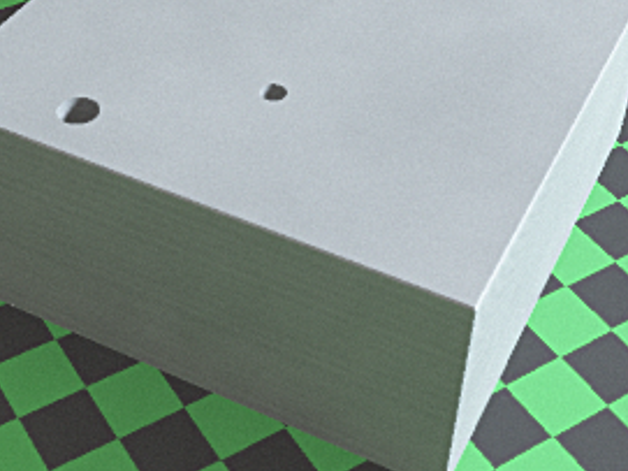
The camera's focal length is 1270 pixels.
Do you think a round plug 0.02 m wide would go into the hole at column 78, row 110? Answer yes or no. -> No.
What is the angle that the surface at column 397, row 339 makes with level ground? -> 90°.
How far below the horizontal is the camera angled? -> 45°.
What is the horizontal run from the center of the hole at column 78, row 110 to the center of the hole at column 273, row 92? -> 0.04 m.
